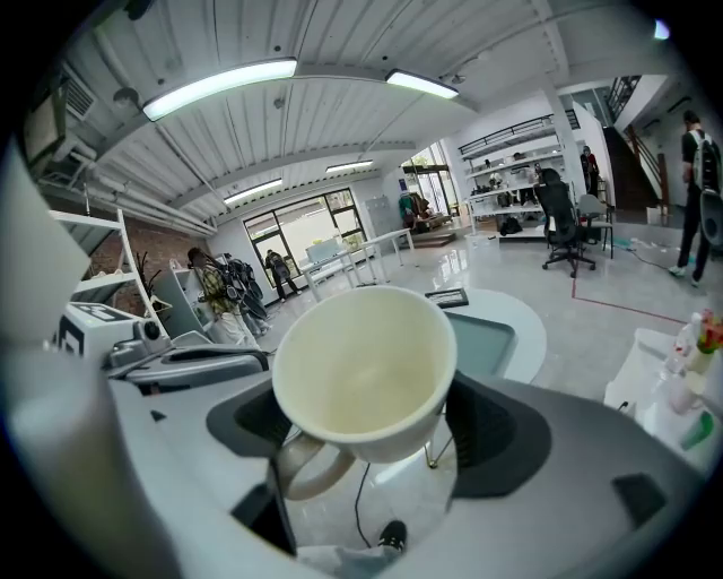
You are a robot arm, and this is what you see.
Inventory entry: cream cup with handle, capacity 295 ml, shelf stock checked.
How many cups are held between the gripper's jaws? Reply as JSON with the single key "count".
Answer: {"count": 1}
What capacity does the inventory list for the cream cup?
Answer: 295 ml
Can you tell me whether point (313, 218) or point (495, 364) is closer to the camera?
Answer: point (495, 364)
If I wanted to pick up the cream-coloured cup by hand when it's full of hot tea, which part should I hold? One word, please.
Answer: Handle
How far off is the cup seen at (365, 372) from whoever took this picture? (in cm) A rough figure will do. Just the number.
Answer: 10
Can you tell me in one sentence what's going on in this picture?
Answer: A gripper holds an empty cream-coloured cup in a bright, open workshop with white furniture, shelves, a black office chair and several people in the background.
